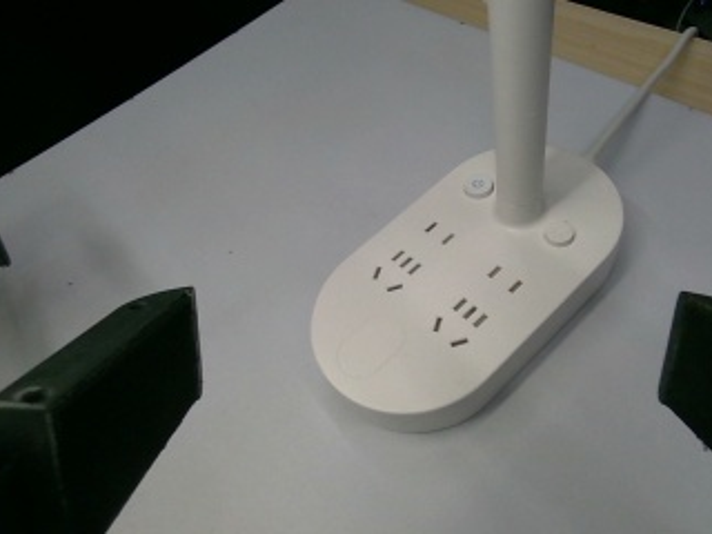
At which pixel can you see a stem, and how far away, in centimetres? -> (519,101), 18.4 centimetres
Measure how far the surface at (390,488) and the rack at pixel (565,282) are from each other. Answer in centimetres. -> rack not visible
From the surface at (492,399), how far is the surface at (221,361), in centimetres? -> 15.3
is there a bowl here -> nope
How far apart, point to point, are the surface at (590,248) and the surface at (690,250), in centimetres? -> 6.4
